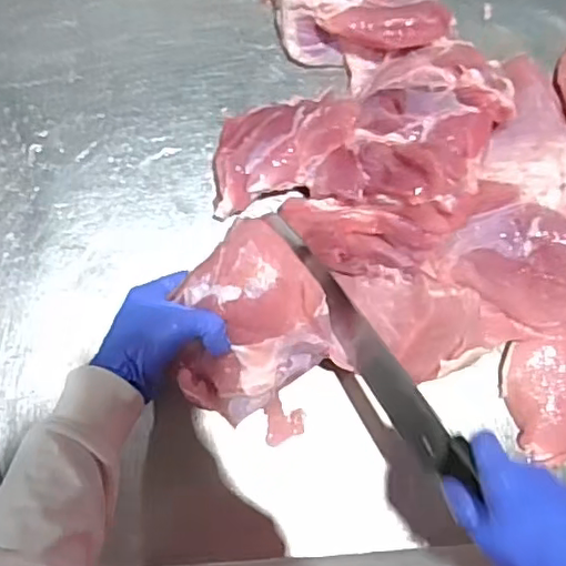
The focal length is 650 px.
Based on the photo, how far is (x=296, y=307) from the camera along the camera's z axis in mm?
489

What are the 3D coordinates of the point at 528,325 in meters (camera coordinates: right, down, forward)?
(0.223, 0.039, 0.589)

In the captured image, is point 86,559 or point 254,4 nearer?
point 86,559

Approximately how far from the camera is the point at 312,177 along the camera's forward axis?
59.8 centimetres

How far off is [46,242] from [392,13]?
368mm

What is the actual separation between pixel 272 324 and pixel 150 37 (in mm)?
316

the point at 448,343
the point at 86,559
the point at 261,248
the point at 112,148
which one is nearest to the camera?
the point at 86,559

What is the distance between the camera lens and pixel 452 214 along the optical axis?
54.3 centimetres

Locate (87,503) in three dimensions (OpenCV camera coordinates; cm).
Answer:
(-13.0, 14.7, 42.3)

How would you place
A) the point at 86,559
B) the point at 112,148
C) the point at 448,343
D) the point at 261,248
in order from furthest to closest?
the point at 112,148
the point at 448,343
the point at 261,248
the point at 86,559

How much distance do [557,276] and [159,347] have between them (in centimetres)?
34.5

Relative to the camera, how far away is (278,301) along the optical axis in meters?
0.483

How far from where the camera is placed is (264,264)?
0.478 m

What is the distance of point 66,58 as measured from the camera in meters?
0.621

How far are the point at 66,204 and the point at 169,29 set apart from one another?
19.1cm

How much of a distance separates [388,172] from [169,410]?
281 mm

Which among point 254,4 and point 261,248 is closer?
point 261,248

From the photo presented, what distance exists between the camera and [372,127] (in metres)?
0.576

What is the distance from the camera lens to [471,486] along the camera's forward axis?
1.451 ft

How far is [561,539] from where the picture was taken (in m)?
0.370

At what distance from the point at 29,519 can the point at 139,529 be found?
7.38 inches

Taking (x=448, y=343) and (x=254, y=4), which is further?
(x=254, y=4)

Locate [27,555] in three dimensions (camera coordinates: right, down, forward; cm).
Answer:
(-15.3, 16.3, 37.8)
